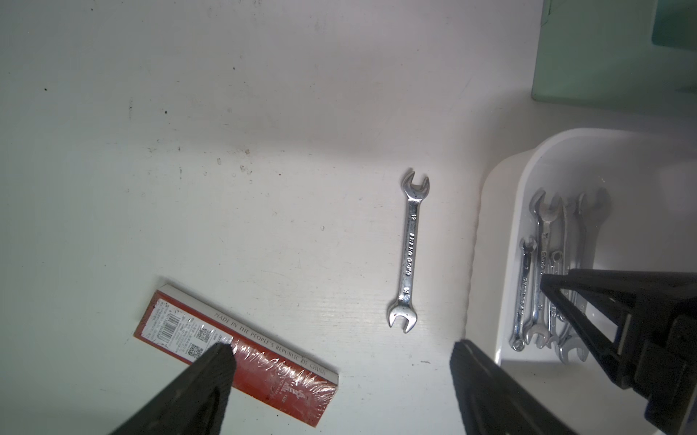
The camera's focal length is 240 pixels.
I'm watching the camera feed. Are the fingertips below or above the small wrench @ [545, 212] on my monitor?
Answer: The fingertips appear below the small wrench @ [545, 212] in the camera image.
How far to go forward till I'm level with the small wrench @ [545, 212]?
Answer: The forward distance from the fingertips along the tool axis to the small wrench @ [545, 212] is 0.159 metres.
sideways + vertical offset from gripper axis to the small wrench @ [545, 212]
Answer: To line the gripper up with the small wrench @ [545, 212] in its own frame, it should move 0.203 metres right and 0.021 metres down.
